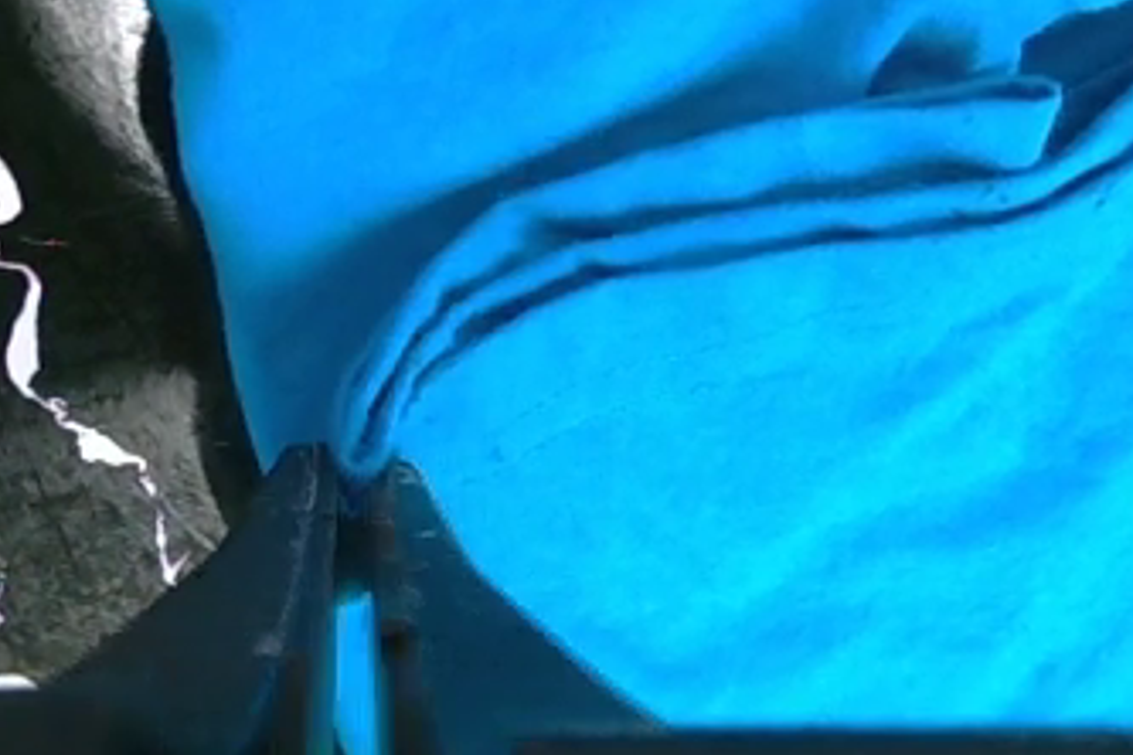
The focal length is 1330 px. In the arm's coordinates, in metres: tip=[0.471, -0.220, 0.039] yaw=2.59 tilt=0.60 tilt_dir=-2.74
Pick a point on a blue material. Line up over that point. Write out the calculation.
Blue material: at (787, 117)
Spot straight below the gripper: (355, 490)
Gap right in the image ≈ 0.058 m
Gap up in the image ≈ 0.037 m
Image right, in the arm's axes = (cos(yaw), sin(yaw)) = (cos(2.59), sin(2.59)) = (-0.852, 0.524)
Image up, in the arm's axes = (-sin(yaw), cos(yaw)) = (-0.524, -0.852)
Move = gap right × image right + gap up × image up = 0.058 × (-0.852, 0.524) + 0.037 × (-0.524, -0.852) = (-0.069, -0.001) m
Goal = tip + move = (0.471, -0.220) + (-0.069, -0.001) = (0.402, -0.221) m
Length of the move = √((-0.069)² + (-0.001)²) = 0.069 m
Lined up before moving (within 0.02 m)? 0.069 ≥ 0.02, so no
